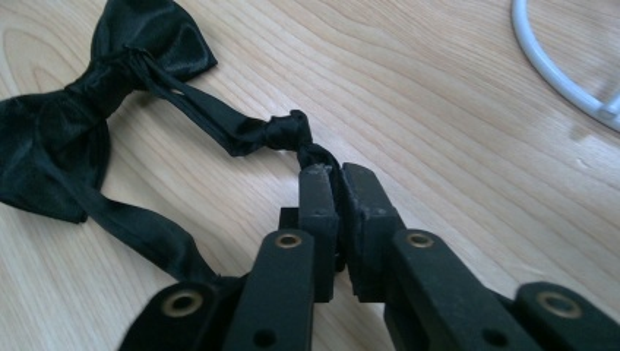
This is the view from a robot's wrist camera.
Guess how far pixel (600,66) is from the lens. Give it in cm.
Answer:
13.2 cm or so.
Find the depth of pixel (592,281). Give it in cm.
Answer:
9.7 cm or so.
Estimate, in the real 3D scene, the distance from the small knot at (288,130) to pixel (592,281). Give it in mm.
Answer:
The distance is about 104 mm.
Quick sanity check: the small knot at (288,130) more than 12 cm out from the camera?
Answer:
no
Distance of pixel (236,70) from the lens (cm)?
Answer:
14.4 cm.
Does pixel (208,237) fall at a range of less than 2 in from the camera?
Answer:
no
